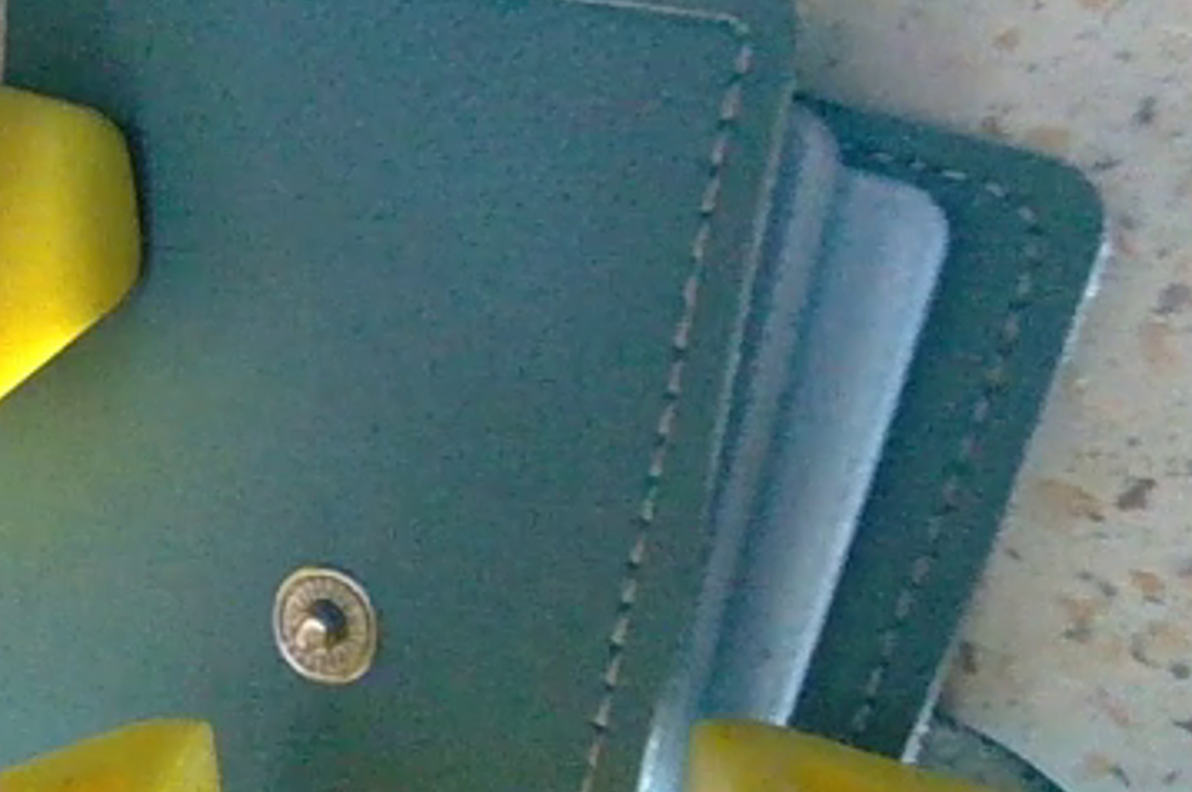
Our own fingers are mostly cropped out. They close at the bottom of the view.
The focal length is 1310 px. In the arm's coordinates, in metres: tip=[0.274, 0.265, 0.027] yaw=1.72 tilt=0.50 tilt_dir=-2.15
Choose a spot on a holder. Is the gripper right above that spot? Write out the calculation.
Holder: pixel (387, 324)
Where the gripper would land: (450, 779)
Gap right in the picture: about -0.006 m
Gap up in the picture: about 0.032 m
Picture right, in the arm's axes = (cos(yaw), sin(yaw)) = (cos(1.72), sin(1.72)) = (-0.149, 0.989)
Picture up, in the arm's axes = (-sin(yaw), cos(yaw)) = (-0.989, -0.149)
Move = gap right * picture right + gap up * picture up = -0.006 * (-0.149, 0.989) + 0.032 * (-0.989, -0.149) = (-0.031, -0.011) m
Target = tip + move = (0.274, 0.265) + (-0.031, -0.011) = (0.243, 0.254) m
Length of the move = sqrt((-0.031)^2 + (-0.011)^2) = 0.033 m
Lined up (within 0.02 m)? 0.033 >= 0.02, so no
